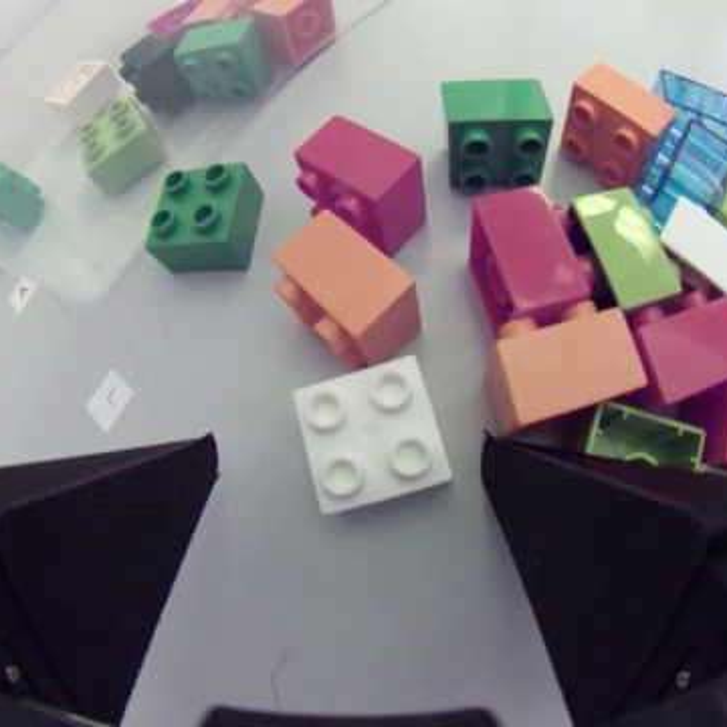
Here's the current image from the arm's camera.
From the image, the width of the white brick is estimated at 3.2 centimeters.
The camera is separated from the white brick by 10.4 centimeters.
